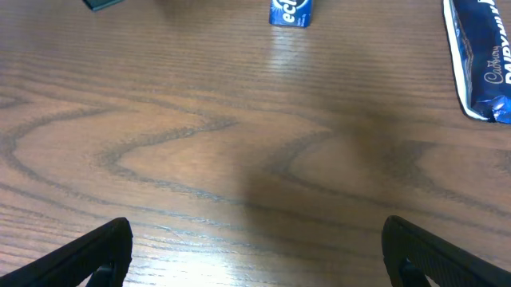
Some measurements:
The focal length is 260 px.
Q1. In gripper terms, how much left/right and up/down until the tool tip points at the dark blue chocolate bar wrapper at (474,25)?
A1. Right by 18.3 cm, up by 7.1 cm.

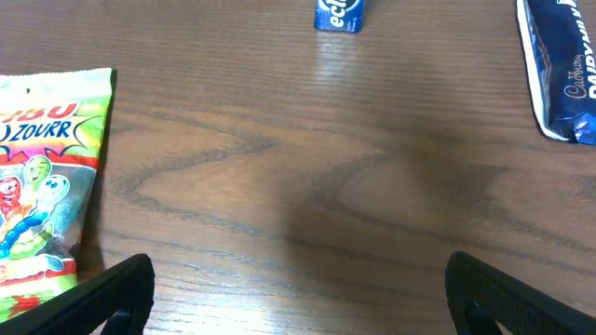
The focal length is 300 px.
Q2. In gripper terms, how much left/right and up/down until the tool tip points at the dark blue chocolate bar wrapper at (555,40)?
A2. Right by 18.3 cm, up by 6.4 cm.

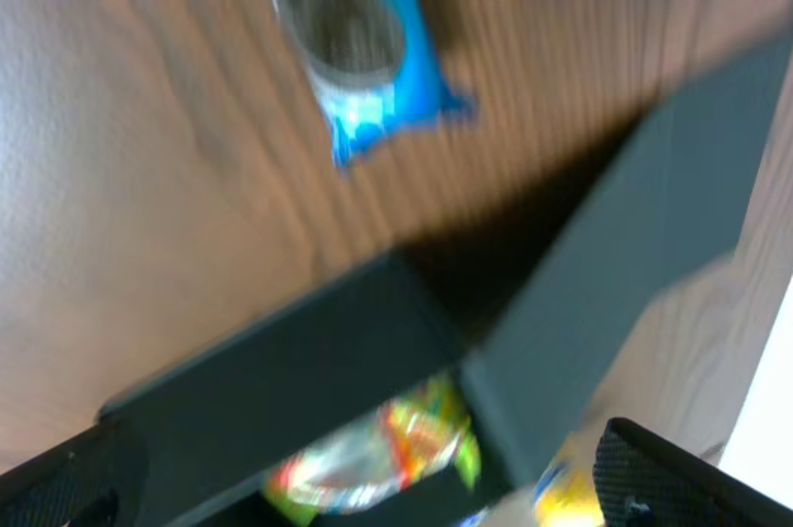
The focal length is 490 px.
Q3. In gripper terms, how much left/right and up/down until the tool tip points at the small blue packet at (383,90)?
A3. Right by 0.5 cm, up by 5.6 cm.

